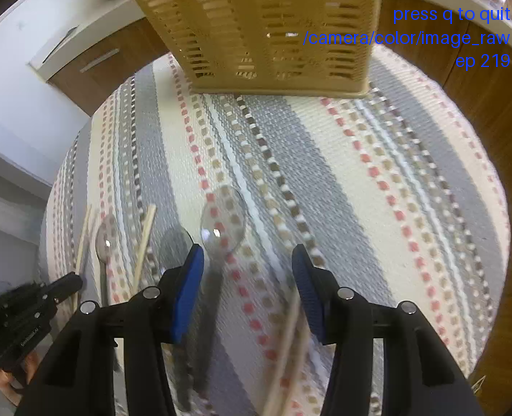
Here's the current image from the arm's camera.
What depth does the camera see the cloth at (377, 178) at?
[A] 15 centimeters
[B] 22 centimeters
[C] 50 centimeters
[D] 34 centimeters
[A]
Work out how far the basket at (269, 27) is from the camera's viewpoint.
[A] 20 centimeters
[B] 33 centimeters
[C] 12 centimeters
[C]
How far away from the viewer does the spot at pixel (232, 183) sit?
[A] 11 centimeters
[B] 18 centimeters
[B]
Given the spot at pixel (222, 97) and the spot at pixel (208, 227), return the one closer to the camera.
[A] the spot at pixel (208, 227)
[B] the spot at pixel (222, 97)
[A]
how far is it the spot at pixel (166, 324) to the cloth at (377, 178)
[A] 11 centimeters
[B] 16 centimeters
[B]
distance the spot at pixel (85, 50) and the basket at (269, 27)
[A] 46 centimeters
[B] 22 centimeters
[A]
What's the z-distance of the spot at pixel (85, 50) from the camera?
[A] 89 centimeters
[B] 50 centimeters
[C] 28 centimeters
[C]
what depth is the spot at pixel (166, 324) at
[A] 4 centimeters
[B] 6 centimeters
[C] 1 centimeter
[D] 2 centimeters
[B]
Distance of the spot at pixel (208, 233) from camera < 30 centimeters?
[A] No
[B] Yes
[B]
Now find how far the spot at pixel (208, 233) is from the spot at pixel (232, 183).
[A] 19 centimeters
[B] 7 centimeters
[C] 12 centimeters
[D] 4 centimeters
[D]
